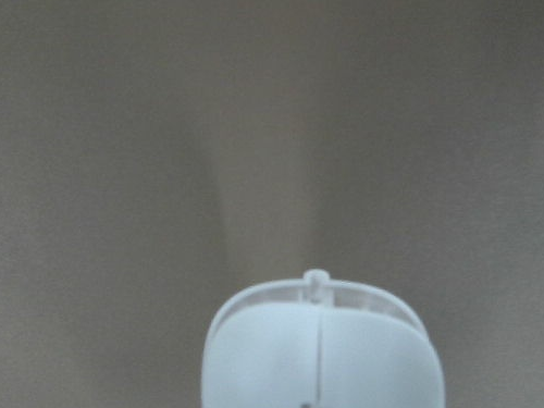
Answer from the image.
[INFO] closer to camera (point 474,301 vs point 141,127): Point 141,127
